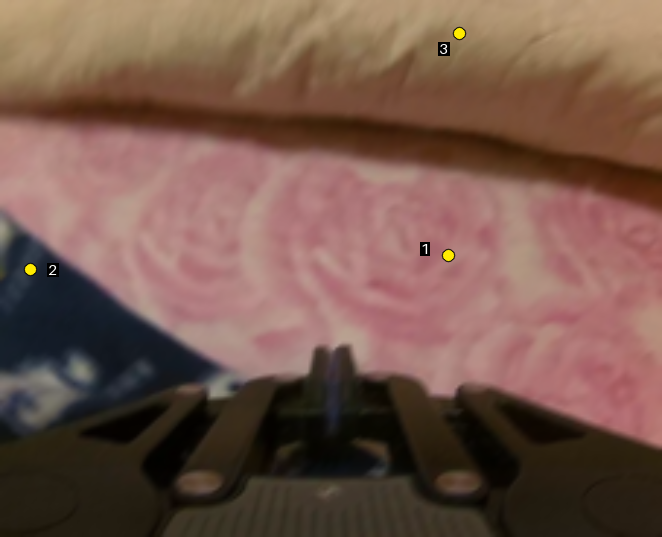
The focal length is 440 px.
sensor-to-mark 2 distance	17.8 centimetres
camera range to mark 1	19.6 centimetres
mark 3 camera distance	19.3 centimetres
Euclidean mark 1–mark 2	20.0 centimetres
